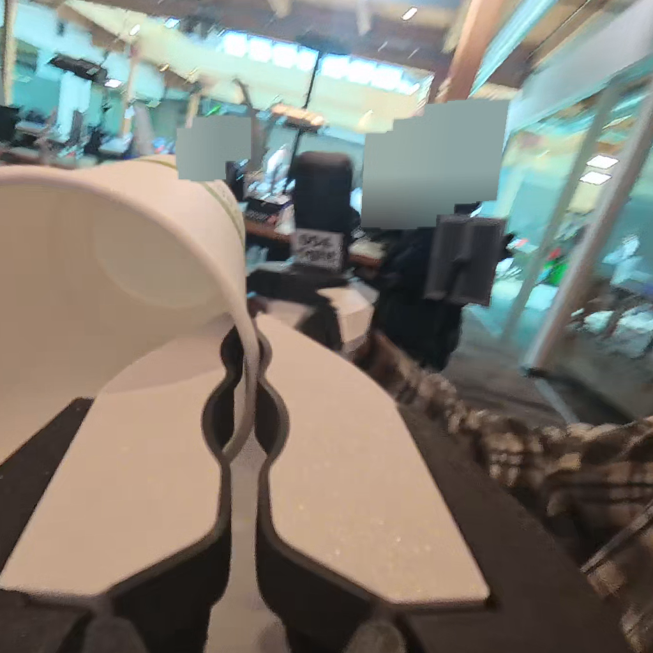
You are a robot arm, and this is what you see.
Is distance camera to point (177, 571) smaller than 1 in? no
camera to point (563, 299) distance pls Looks like 434.1 cm.
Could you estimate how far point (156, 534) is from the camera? Depth: 6.5 cm.
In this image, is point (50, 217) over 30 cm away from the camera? no
